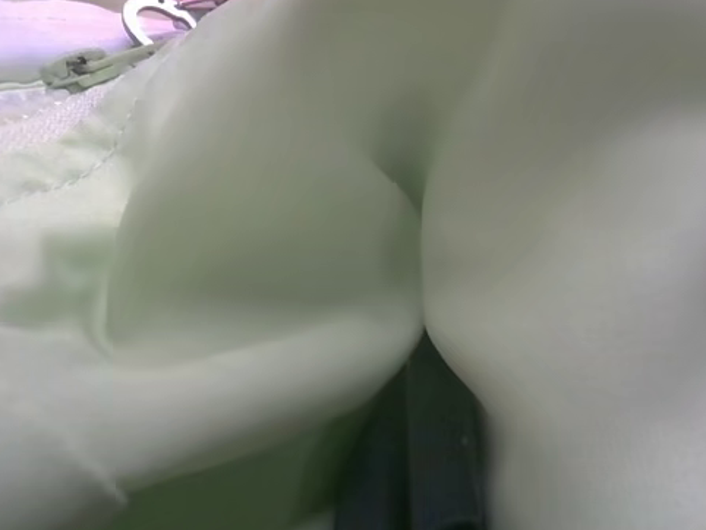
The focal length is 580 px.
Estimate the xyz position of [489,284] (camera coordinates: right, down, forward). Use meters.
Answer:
(0.015, 0.002, 0.063)

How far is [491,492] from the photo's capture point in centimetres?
5.7

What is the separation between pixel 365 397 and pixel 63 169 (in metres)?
0.068

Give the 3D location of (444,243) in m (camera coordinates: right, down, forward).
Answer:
(0.011, -0.002, 0.067)

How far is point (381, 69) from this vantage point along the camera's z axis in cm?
6.8

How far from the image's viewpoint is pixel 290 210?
6.7 cm

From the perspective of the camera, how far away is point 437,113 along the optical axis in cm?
6.8

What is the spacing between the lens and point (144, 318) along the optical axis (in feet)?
0.226

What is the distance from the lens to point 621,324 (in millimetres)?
53

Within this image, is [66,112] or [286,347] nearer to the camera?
[286,347]

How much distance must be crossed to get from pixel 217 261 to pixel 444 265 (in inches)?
1.02

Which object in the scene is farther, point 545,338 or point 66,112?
point 66,112

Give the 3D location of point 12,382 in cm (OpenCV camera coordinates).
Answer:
(-3.8, 1.3, 6.7)

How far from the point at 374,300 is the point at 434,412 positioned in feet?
0.050

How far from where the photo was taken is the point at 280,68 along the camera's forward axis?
0.068 m

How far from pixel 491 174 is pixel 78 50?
0.353 ft

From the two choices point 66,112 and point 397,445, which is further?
point 66,112

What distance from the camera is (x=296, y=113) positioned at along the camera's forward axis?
68 millimetres

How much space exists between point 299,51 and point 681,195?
4.4cm

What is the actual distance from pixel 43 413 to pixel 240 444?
0.021 m

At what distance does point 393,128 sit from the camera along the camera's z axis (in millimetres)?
69
